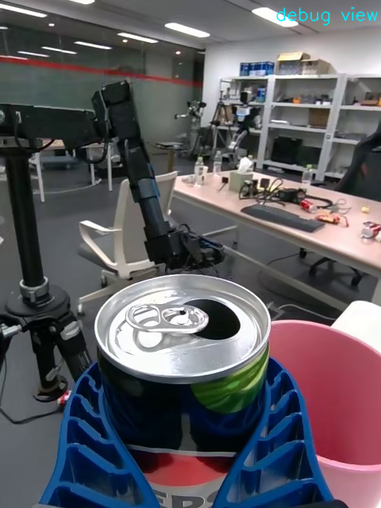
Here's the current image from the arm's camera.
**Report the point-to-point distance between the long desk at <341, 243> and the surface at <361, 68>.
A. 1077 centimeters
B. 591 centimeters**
B

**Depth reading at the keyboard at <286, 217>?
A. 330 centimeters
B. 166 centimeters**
B

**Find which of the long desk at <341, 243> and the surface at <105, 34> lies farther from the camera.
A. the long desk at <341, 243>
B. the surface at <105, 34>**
B

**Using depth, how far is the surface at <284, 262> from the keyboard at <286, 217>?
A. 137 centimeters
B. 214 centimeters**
A

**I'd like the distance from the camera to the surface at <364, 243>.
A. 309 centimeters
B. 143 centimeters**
B

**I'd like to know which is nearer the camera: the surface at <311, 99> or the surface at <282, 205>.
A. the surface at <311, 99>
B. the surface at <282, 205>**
B

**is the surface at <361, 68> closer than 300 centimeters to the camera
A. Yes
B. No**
B

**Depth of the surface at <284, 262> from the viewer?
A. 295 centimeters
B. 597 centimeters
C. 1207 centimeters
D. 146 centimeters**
A

